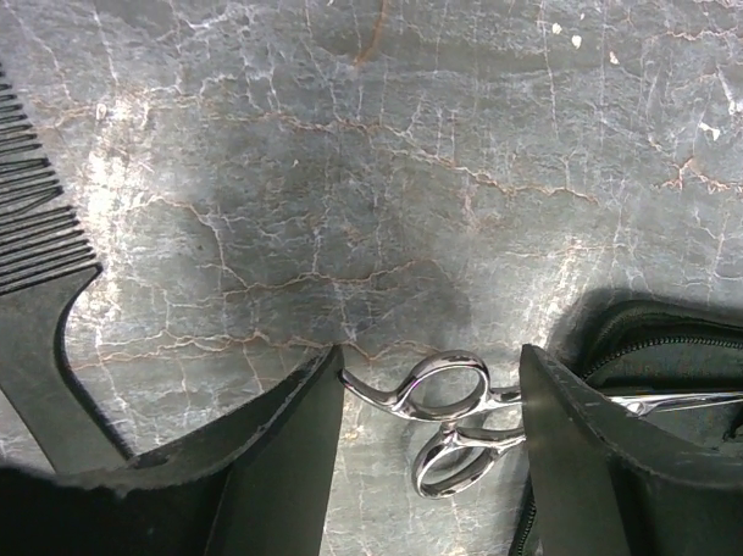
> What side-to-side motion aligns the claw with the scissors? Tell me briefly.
Around 0.8 cm to the right.
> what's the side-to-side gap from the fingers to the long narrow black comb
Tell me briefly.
9.6 cm to the left, roughly.
